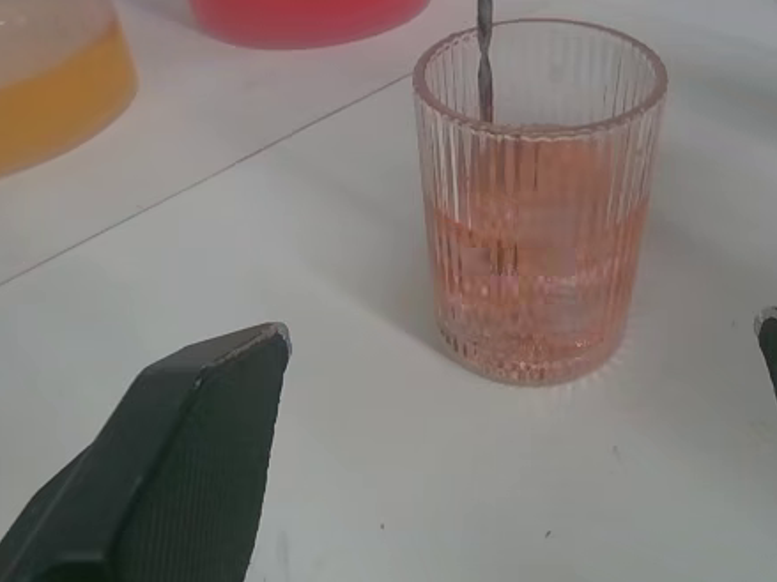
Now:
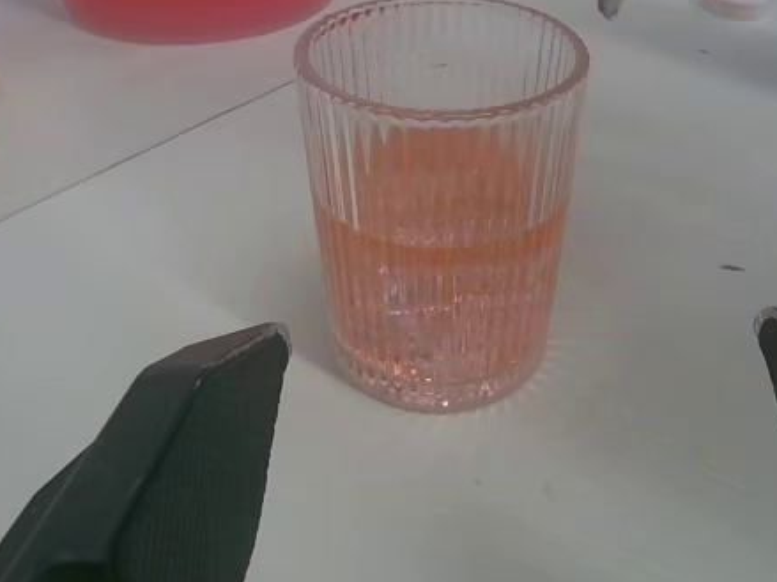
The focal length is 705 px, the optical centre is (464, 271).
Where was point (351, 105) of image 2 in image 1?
[456, 121]
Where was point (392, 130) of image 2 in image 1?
[489, 142]
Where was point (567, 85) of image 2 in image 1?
[644, 106]
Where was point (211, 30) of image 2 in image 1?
[321, 37]
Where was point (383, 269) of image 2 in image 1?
[479, 261]
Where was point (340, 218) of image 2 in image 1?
[445, 214]
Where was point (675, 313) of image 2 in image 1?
[744, 305]
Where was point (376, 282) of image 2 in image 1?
[474, 271]
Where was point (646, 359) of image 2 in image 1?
[715, 346]
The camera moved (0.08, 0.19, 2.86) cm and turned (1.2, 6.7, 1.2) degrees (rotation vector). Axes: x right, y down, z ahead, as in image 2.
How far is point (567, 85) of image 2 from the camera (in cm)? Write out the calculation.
Match in image 1: (644, 106)
Lens distortion: small
Corrected for the turn = (644, 106) rotated by (-1.2, -6.7, -1.2) degrees = (555, 122)
Disparity in y = 122 - 85 = 37 px
Pixels from centre = 122 - 271 = -149 px
Depth = (focal length * move down - pixels from centre * move ahead) / disparity = (705 * 0.19 - (-149) * 2.86) / 37 = (133.95 - (-426.14)) / 37 = 560.09 / 37 = 15.1 cm
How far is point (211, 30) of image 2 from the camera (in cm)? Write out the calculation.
Match in image 1: (321, 37)
Lens distortion: small
Corrected for the turn = (321, 37) rotated by (-1.2, -6.7, -1.2) degrees = (229, 50)
Disparity in y = 50 - 30 = 20 px
Pixels from centre = 50 - 271 = -221 px
Depth = (focal length * move down - pixels from centre * move ahead) / disparity = (705 * 0.19 - (-221) * 2.86) / 20 = (133.95 - (-632.06)) / 20 = 766.01 / 20 = 38.3 cm
